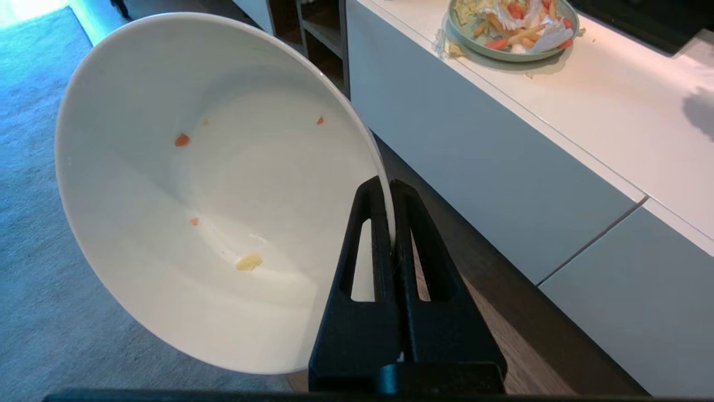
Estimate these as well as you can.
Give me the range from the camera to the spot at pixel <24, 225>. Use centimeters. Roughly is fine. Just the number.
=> 88
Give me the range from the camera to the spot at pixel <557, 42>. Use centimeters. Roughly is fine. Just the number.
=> 49
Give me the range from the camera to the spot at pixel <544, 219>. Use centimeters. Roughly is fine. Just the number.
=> 55
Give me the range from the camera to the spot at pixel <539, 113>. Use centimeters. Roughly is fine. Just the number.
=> 48
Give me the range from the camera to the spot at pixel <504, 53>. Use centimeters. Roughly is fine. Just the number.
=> 51
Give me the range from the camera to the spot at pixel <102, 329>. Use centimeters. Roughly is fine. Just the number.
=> 75
